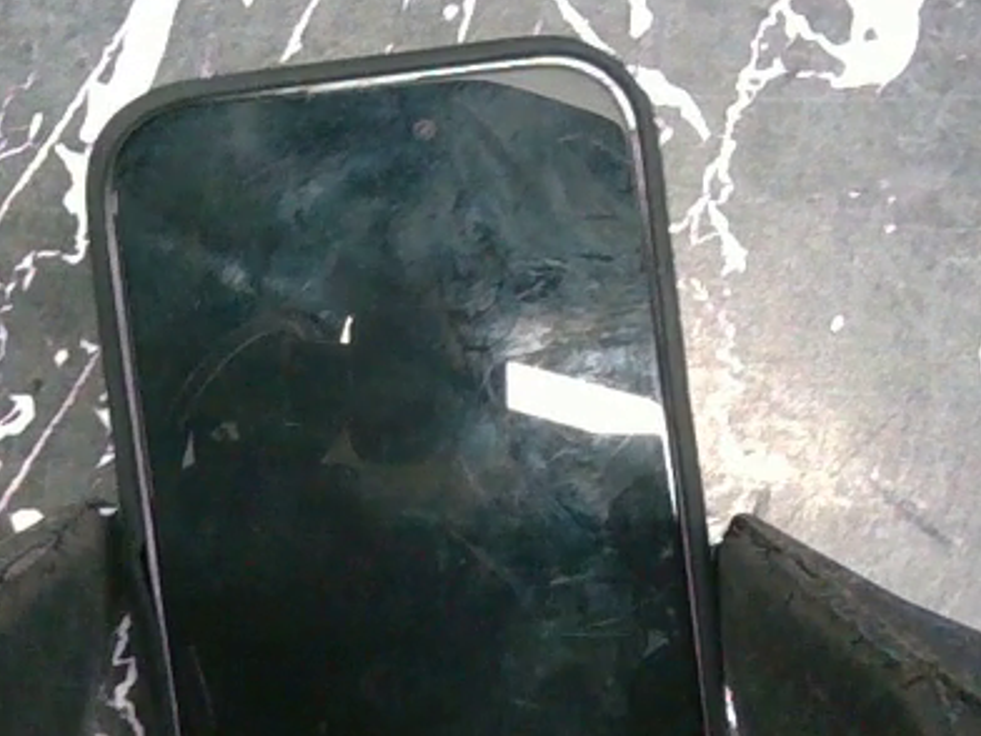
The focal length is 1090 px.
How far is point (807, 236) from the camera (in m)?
0.154
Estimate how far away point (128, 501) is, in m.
0.140
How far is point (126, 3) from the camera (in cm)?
14.9
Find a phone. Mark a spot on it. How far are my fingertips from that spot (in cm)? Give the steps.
Where the fingertips would meet: pixel (408, 540), depth ~ 14.9 cm
Phone: pixel (411, 426), depth ~ 13.9 cm
Ahead = object depth - fingertip depth = 13.9 - 14.9 = -1.0 cm
Right of the fingertips ~ 0.1 cm
Down from the fingertips ~ -1.6 cm
Straight-line distance = sqrt(ahead**2 + right**2 + down**2) = sqrt((-1.0)**2 + 0.1**2 + (-1.6)**2) = 1.9 cm
